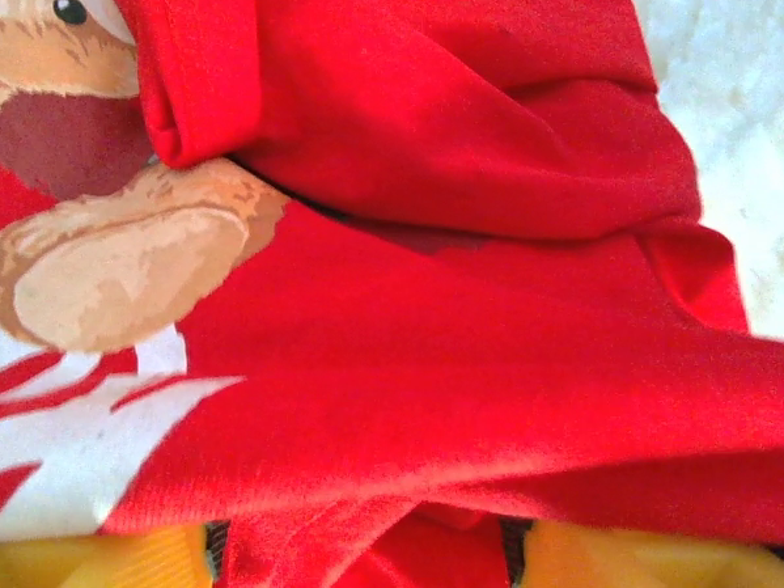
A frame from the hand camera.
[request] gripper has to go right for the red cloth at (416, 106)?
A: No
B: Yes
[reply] B
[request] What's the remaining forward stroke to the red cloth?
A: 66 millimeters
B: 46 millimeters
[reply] A
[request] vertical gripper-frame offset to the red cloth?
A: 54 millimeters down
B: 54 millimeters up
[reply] B
